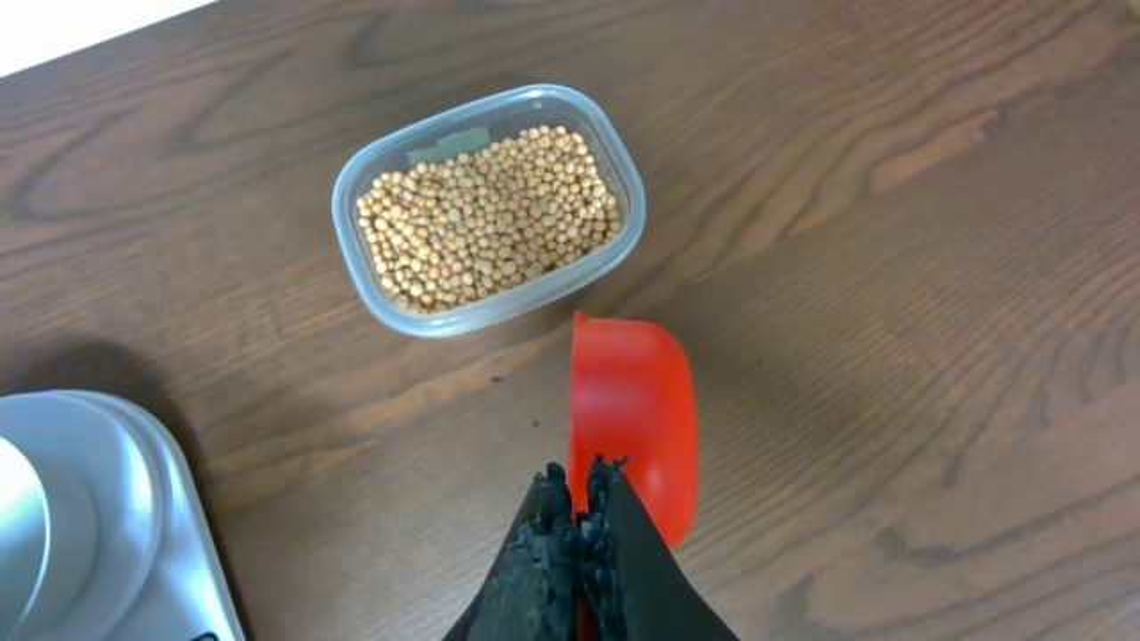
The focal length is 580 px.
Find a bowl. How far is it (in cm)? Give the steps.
Location: (524, 107)
Opposite edges: (348, 266), (628, 154)
Size in pixels = √((628 - 348)² + (266 - 154)²) = 302 px
True size ≈ 15.9 cm
Distance from the camera = focal length · true size / size in pixels = 580 · 15.9 / 302 = 30.5 cm
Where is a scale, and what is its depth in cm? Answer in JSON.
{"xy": [152, 597], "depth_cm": 29.3}
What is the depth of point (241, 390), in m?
0.34
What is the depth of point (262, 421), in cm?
34.0
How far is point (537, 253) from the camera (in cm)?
32.1
